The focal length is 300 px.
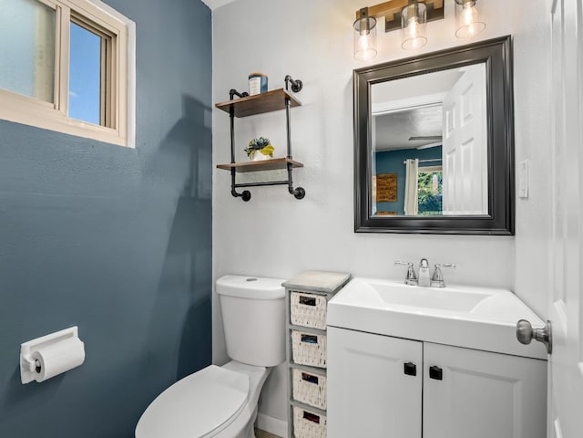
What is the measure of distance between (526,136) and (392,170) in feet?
1.65

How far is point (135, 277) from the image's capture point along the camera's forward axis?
4.55 feet

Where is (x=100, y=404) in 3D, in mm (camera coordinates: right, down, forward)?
(-770, 748, 1228)

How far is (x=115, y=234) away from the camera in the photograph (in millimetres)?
1300

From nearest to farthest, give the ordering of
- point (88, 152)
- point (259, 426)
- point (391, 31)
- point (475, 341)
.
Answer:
point (475, 341)
point (88, 152)
point (391, 31)
point (259, 426)

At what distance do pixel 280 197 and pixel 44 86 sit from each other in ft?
3.59

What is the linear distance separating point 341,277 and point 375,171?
1.75 feet

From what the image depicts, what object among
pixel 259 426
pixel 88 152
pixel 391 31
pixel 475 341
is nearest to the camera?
pixel 475 341

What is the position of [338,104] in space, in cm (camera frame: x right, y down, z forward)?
(24, -58, 154)

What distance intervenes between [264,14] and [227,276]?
4.96 feet

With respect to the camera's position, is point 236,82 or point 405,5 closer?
point 405,5

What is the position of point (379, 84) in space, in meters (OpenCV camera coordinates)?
(0.42, -0.64, 1.45)

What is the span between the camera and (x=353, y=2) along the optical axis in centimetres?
150

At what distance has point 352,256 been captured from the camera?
4.98ft

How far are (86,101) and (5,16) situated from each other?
0.33 m

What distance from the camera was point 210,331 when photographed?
1.87 metres

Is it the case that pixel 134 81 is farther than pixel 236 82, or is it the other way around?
pixel 236 82

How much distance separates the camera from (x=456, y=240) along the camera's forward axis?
132 cm

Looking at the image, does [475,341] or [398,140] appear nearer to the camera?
[475,341]

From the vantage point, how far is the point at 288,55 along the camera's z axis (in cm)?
166

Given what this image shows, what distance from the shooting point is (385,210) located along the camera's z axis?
144cm

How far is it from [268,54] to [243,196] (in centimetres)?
82

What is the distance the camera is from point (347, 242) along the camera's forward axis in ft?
5.00
